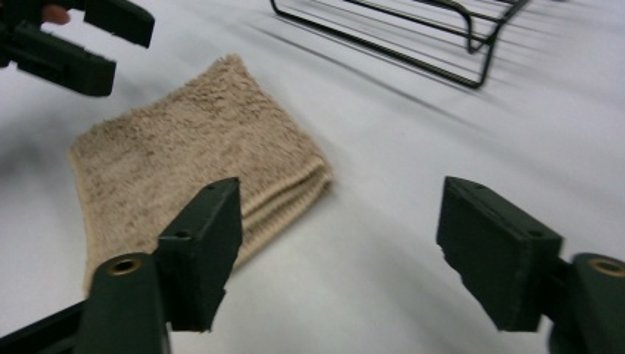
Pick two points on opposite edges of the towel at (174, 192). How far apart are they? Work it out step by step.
Real size ≈ 12.4 cm
Endpoints: (88, 238), (297, 127)
Size in pixels = √((297 − 88)² + (238 − 127)²) = 237 px
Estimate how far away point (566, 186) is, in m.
0.145
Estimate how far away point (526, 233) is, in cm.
6.6
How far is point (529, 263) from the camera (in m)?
0.066
